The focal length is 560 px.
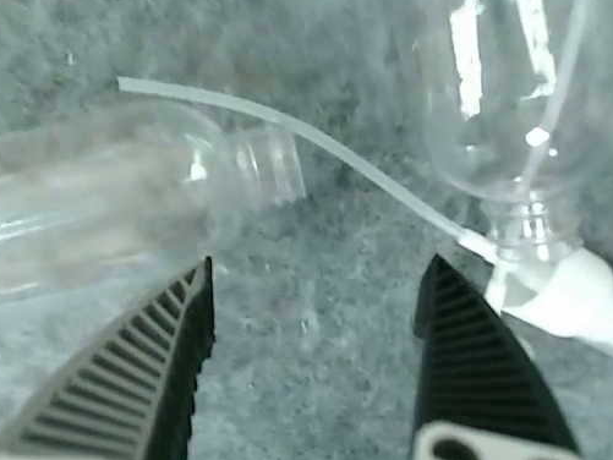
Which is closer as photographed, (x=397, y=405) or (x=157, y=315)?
(x=157, y=315)

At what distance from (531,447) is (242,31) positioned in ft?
0.313

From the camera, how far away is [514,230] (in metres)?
0.137

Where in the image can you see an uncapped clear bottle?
(69, 203)

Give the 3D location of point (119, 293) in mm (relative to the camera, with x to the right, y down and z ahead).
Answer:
(-48, 16, 140)

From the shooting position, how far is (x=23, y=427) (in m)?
0.081

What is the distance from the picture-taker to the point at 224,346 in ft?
0.481

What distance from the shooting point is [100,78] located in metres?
0.123

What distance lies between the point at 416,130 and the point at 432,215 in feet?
0.069

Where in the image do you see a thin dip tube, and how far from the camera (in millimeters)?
(307, 133), 128 millimeters

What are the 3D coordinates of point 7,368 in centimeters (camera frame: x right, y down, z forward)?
(-8.1, 3.8, 14.8)

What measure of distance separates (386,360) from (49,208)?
0.305ft

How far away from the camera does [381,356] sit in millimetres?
149

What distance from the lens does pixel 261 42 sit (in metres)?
0.122

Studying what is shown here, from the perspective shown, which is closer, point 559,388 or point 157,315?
point 157,315

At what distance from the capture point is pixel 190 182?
13.0 centimetres

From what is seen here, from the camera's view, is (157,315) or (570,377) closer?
(157,315)

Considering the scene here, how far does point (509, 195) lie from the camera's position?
0.135 metres

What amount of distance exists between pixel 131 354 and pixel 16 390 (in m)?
0.076
